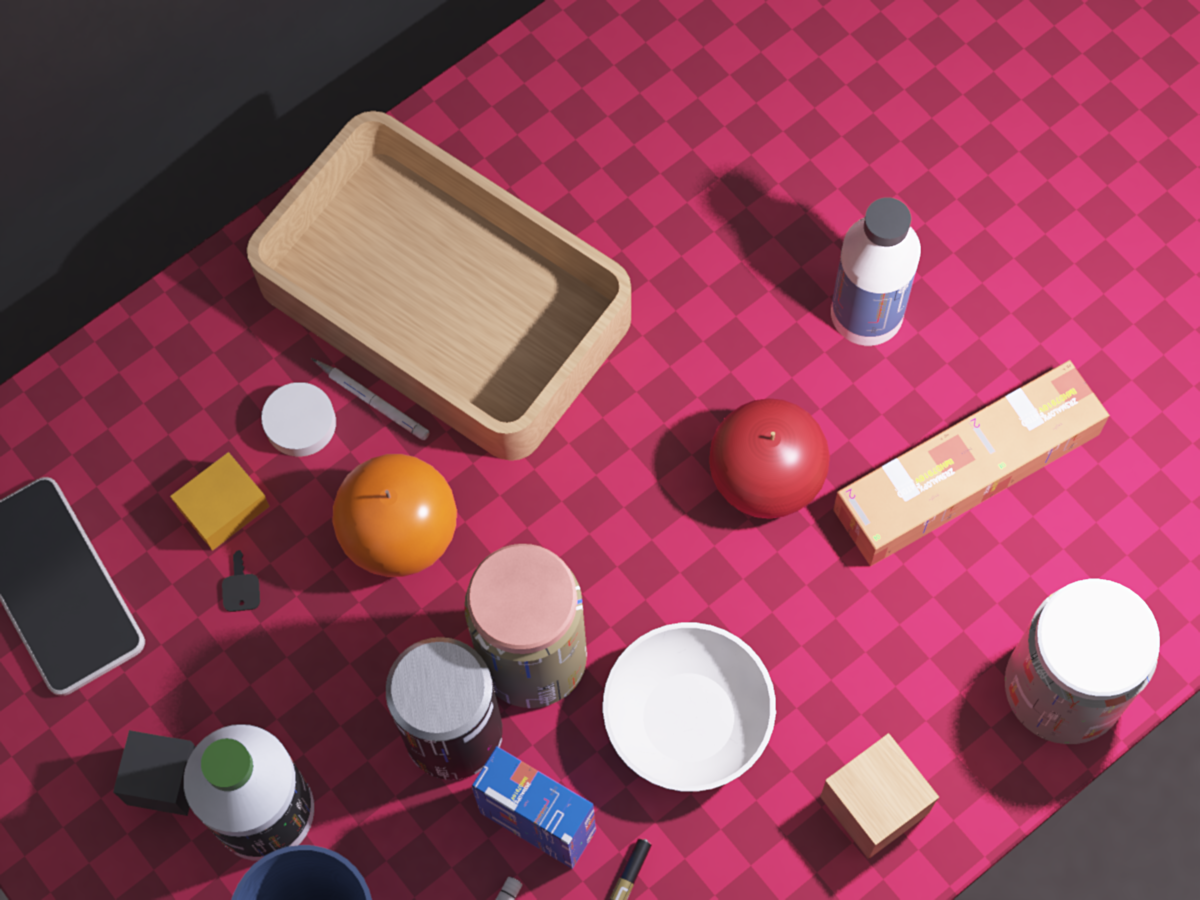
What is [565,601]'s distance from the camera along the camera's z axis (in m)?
1.40

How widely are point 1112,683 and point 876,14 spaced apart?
0.57 meters

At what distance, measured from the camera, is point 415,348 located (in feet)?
5.30

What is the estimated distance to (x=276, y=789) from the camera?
1.40m

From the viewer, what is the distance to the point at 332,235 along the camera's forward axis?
1648 mm

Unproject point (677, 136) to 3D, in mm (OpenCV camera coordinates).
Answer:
(57, -231, 1674)

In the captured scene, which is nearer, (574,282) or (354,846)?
(354,846)

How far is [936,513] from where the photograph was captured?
152.8 centimetres

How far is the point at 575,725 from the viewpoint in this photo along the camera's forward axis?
1.52 m

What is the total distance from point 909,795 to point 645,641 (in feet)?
0.66

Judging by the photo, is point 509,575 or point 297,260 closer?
point 509,575

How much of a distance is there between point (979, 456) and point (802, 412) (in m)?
0.12

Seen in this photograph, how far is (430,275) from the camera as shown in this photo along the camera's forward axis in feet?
5.37

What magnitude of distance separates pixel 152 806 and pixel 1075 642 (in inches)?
23.89

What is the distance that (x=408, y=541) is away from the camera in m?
1.50

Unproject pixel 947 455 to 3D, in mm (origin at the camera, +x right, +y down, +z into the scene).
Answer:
(236, 4, 1542)

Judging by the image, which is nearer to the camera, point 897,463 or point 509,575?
point 509,575

